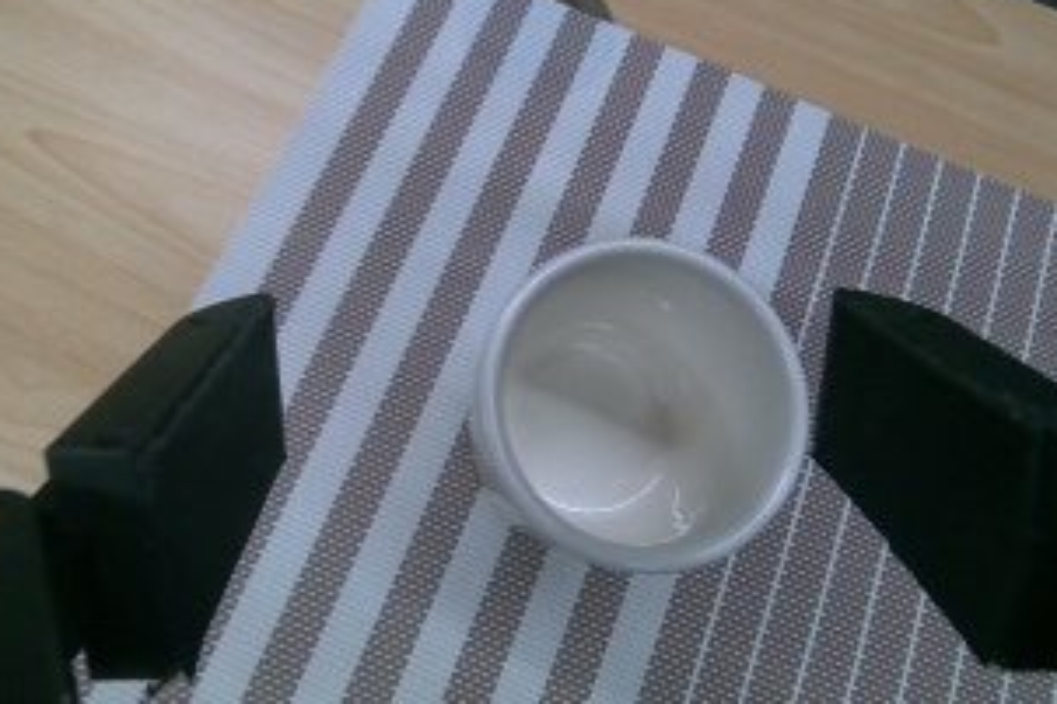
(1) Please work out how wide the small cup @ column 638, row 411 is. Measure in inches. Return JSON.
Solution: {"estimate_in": 2.4}
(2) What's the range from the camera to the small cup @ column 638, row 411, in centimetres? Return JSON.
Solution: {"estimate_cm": 20.3}
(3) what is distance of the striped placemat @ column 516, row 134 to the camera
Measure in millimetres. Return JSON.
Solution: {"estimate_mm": 233}
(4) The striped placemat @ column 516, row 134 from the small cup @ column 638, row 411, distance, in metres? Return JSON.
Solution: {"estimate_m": 0.091}
